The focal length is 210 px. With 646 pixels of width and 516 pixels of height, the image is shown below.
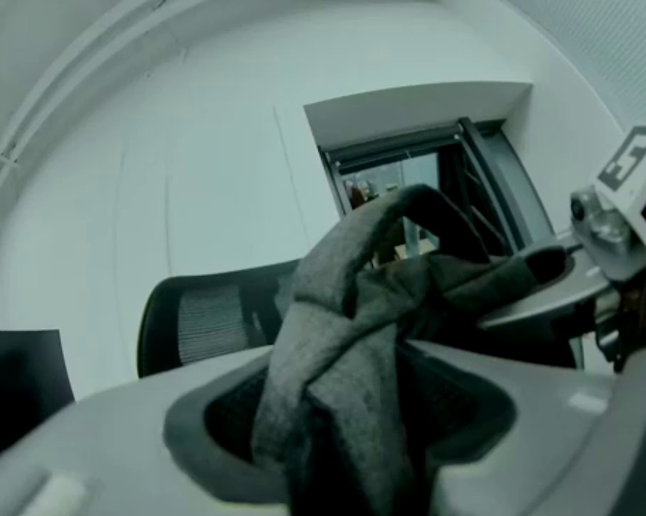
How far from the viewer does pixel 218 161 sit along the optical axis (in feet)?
2.08

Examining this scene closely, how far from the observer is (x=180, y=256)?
1.943ft

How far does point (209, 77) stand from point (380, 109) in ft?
2.68

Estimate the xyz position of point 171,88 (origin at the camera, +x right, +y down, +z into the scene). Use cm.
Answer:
(-79.1, -85.5, 77.0)

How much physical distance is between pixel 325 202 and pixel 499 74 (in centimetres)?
105.7

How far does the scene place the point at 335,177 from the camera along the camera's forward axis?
842 mm

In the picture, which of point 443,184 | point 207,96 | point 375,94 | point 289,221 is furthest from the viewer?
point 443,184

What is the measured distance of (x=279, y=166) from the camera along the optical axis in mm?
601

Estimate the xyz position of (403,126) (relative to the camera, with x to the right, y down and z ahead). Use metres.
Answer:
(0.365, -0.594, 0.824)

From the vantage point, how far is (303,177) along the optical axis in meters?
0.58

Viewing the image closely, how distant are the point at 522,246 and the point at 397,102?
2.619ft

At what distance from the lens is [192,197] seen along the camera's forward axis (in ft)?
2.04

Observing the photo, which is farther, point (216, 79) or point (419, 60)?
point (216, 79)

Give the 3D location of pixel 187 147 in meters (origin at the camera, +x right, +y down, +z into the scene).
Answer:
(-0.516, -0.407, 0.666)

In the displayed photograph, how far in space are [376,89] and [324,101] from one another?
0.645 feet

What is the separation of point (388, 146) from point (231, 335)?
945mm

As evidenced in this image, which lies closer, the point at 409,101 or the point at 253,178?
the point at 253,178

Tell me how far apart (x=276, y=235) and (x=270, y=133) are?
358 millimetres

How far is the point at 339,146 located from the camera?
87.5 cm

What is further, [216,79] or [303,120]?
[216,79]

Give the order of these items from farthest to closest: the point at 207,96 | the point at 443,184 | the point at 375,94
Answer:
the point at 443,184 > the point at 207,96 > the point at 375,94

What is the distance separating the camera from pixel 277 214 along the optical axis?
1.886 ft

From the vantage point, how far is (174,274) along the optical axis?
58.6 centimetres
